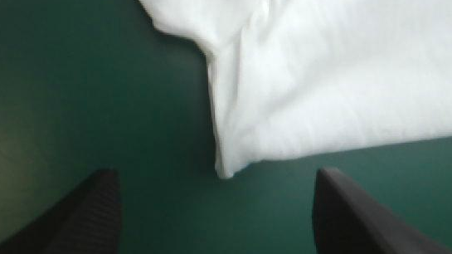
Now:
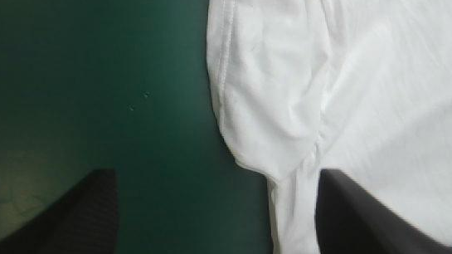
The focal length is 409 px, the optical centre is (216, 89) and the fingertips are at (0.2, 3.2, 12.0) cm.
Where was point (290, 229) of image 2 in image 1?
[234, 116]
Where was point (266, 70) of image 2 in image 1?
out of view
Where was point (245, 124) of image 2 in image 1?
out of view
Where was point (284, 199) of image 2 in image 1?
[224, 75]
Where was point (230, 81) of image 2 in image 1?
out of view
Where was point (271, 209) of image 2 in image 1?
[210, 91]
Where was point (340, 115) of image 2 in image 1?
out of view
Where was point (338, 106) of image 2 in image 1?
out of view
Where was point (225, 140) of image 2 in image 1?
out of view
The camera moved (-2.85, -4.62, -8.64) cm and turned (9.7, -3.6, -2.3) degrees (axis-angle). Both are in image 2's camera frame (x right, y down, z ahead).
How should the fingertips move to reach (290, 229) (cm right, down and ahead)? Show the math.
In image 1: (234, 116)
Lens distortion: small
With the camera's turn undone = (234, 116) rotated by (-9.7, 3.6, 2.3) degrees = (258, 189)
Shift in y = 189 − 229 = -40 px
Pixels from centre = 189 − 89 = 100 px
Depth = (focal length × move down − pixels from centre × move ahead) ÷ shift = (409 × (-4.62) − 100 × (-8.64)) ÷ (-40) = (-1889.58 − (-864)) ÷ (-40) = -1025.58 ÷ (-40) = 25.6 cm
Right of the camera = (x − centre x) × depth ÷ focal length = (290 − 216) × 25.6 ÷ 409 = 4.6 cm
Down from the camera = (y − centre y) × depth ÷ focal length = (229 − 89) × 25.6 ÷ 409 = 8.8 cm
Offset = (right, down, depth) − fingertips = (4.6, 8.8, 25.6) − (0.2, 3.2, 12.0) = (4.4, 5.6, 13.6) cm
Between the fingers? no
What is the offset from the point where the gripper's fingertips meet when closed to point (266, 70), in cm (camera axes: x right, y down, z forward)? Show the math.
In image 1: out of view, so can't triangulate
Depth ≈ 27.5 cm
Right of the camera = (x − centre x) × depth ÷ focal length = (266 − 216) × 27.5 ÷ 409 = 3.4 cm
Down from the camera = (y − centre y) × depth ÷ focal length = (70 − 89) × 27.5 ÷ 409 = -1.3 cm
Offset = (right, down, depth) − fingertips = (3.4, -1.3, 27.5) − (0.2, 3.2, 12.0) = (3.2, -4.5, 15.5) cm
Between the fingers? no
